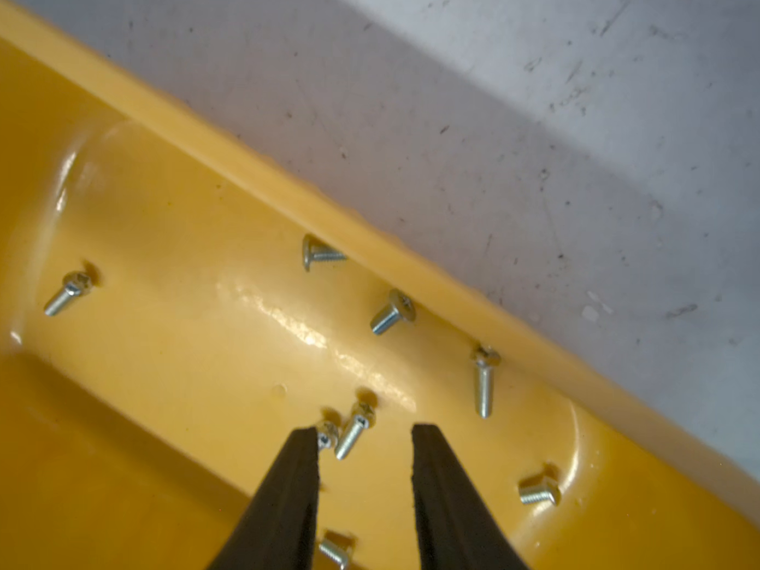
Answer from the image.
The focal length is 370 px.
Does the ray from the fingers go within 2 cm of the small silvery screw at column 485, row 375? Answer yes or no.

no

Say whether the long bolt at column 362, row 418 is less than 7.2 cm from the pincer tips. Answer yes or no.

yes

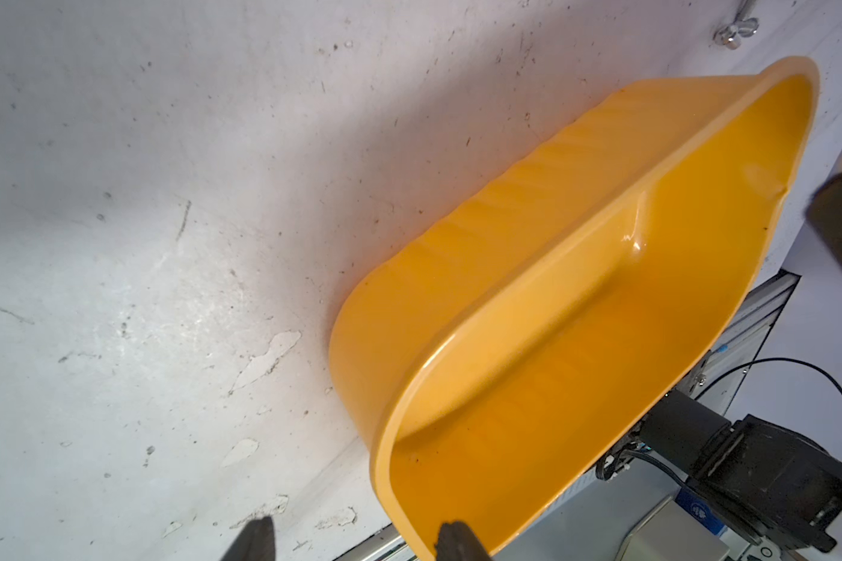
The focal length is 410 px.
Does the ray from the fingers go within 5 cm of the yellow storage box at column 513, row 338? Answer yes or no.

no

